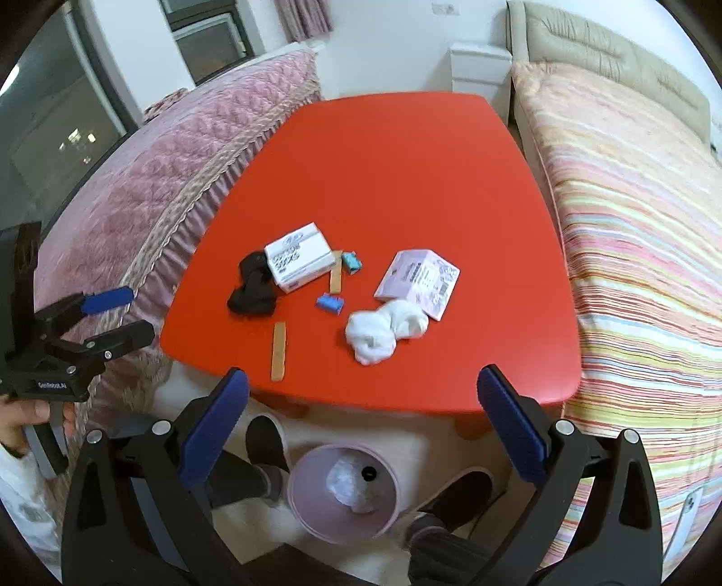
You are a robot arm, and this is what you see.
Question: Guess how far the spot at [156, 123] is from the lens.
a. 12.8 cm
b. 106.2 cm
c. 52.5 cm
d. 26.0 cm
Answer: c. 52.5 cm

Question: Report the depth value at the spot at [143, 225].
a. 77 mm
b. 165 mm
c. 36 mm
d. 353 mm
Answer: d. 353 mm

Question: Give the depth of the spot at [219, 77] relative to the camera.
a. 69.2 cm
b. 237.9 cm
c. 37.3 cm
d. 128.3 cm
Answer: a. 69.2 cm

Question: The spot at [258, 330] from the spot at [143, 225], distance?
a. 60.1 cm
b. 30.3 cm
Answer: b. 30.3 cm

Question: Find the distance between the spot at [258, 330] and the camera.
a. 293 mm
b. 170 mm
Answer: a. 293 mm

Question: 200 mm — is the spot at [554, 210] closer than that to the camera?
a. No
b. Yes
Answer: a. No

